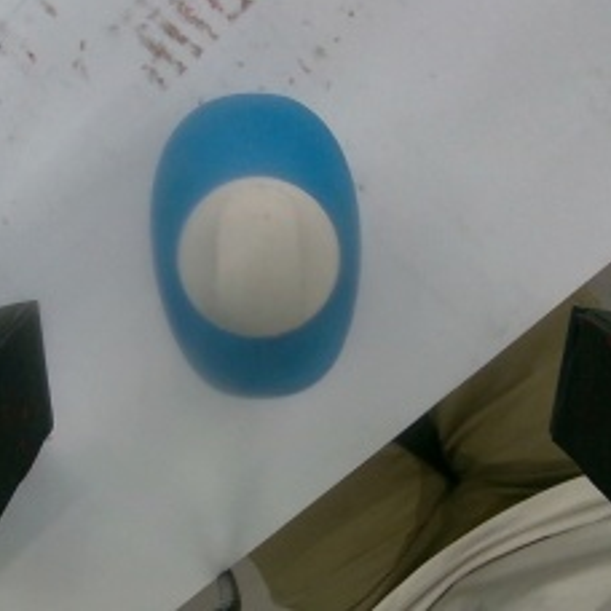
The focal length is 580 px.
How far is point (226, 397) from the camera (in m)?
0.34
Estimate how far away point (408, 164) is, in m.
0.31
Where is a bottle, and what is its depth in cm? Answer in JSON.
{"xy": [258, 253], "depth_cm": 10.9}
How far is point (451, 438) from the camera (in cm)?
50.8
